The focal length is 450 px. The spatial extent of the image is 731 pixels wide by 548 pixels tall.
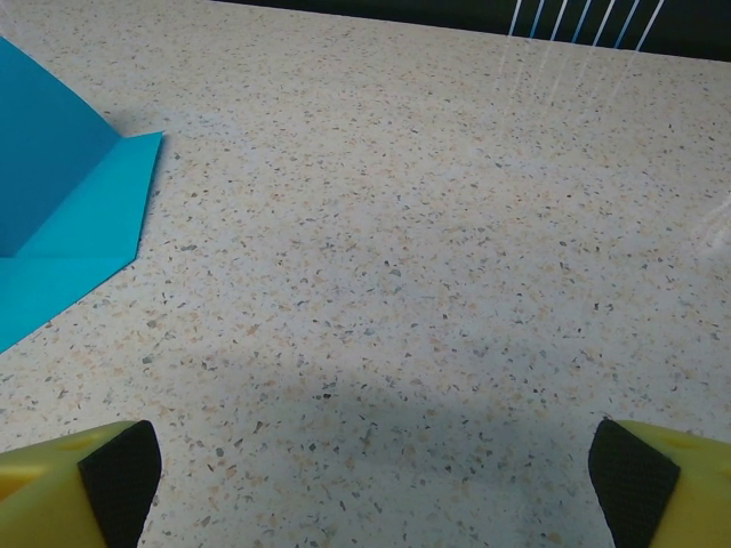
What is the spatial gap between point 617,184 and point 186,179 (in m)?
0.250

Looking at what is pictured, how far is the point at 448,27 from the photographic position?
1.261 ft

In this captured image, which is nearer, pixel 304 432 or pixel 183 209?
pixel 304 432

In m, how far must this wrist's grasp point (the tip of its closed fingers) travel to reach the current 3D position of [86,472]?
0.052

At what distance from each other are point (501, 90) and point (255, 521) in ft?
1.019

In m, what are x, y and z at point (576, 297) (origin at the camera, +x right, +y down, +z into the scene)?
(0.099, 0.009, 0.210)

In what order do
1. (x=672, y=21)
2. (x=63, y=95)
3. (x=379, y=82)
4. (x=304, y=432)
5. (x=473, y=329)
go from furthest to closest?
1. (x=672, y=21)
2. (x=379, y=82)
3. (x=63, y=95)
4. (x=473, y=329)
5. (x=304, y=432)

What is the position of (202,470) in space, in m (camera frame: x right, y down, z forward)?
(-0.058, 0.067, 0.156)

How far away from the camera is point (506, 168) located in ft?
0.879

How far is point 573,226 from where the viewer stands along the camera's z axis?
0.787 ft

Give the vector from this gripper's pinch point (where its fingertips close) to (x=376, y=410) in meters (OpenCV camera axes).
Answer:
(0.002, 0.016, 0.079)

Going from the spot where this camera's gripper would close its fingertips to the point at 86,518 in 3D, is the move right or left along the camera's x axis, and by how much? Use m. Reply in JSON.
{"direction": "left", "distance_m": 0.047}

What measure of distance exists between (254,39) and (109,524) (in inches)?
14.41

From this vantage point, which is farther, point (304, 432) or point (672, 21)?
point (672, 21)

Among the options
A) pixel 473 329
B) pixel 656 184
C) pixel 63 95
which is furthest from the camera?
pixel 656 184

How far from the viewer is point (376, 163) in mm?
264

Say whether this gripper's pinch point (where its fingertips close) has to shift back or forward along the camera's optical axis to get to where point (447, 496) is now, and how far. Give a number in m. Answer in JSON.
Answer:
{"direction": "forward", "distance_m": 0.061}

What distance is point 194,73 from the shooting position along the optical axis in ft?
1.046

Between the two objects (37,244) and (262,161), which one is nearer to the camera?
(37,244)

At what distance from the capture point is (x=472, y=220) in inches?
9.40

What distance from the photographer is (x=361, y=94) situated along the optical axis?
31.1cm

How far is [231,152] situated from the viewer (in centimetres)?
26.5

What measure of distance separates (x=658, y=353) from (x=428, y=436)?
11.1 cm

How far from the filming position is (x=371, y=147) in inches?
10.77

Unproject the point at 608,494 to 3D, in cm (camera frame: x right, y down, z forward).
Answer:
(4.8, 4.3, 8.8)

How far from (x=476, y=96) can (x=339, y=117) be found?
102mm

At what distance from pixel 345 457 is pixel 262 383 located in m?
0.044
